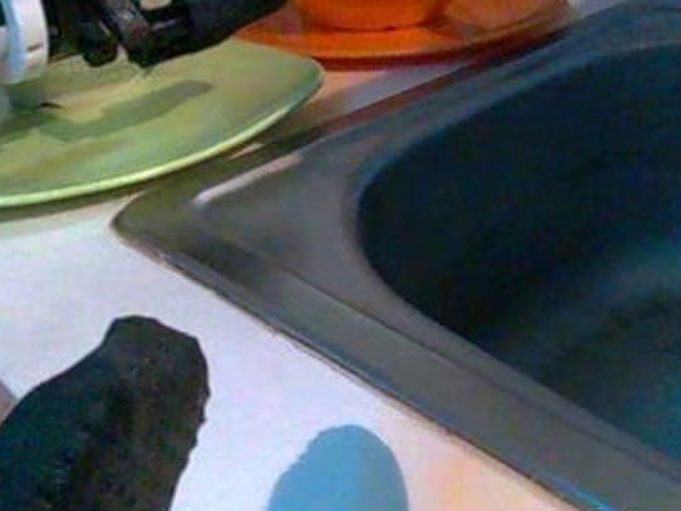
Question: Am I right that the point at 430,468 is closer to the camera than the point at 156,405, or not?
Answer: no

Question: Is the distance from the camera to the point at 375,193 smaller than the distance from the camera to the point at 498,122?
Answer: yes

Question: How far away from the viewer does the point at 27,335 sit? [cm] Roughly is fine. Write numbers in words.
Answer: twenty-three centimetres

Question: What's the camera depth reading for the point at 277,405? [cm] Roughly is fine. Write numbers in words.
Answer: nineteen centimetres

